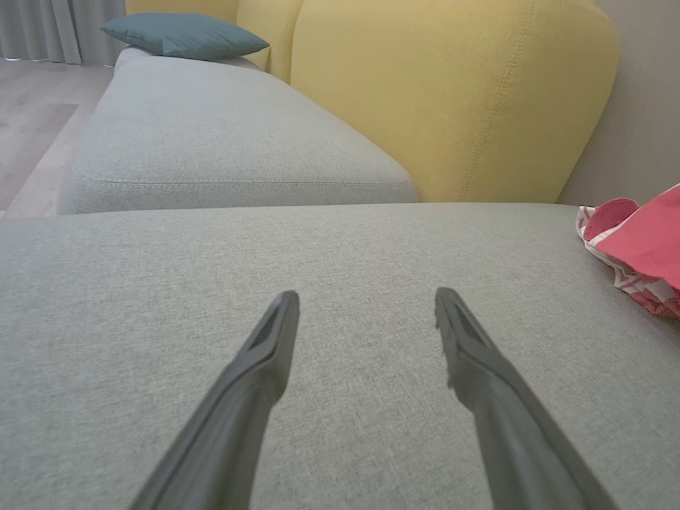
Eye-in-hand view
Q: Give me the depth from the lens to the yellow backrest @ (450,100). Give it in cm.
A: 61.4cm from the camera.
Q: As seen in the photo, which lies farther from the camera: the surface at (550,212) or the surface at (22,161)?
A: The surface at (22,161) is farther.
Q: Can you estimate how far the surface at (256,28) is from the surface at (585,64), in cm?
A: ~170.9cm
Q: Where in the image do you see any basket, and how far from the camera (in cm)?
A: I can't find the basket in this picture.
